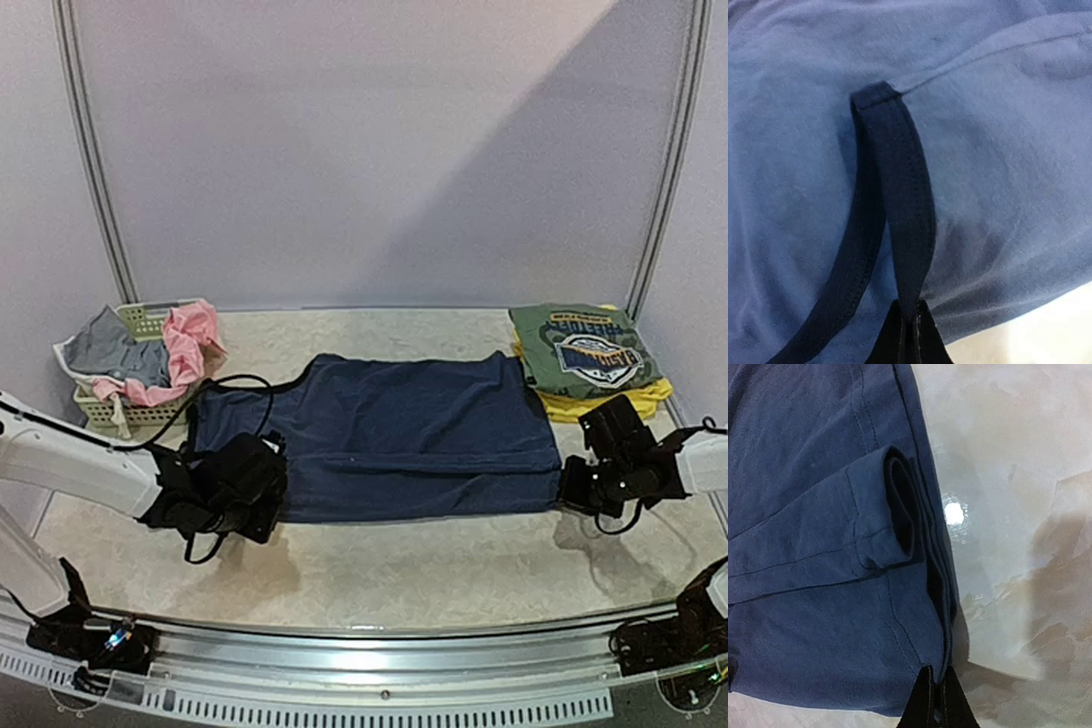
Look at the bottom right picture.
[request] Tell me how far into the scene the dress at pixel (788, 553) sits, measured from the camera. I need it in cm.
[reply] 12.1 centimetres.
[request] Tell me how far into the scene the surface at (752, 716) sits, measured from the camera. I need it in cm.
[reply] 16.1 centimetres.
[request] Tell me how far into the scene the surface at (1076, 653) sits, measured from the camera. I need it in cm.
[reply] 7.9 centimetres.
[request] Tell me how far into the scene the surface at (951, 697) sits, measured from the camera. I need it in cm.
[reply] 6.8 centimetres.
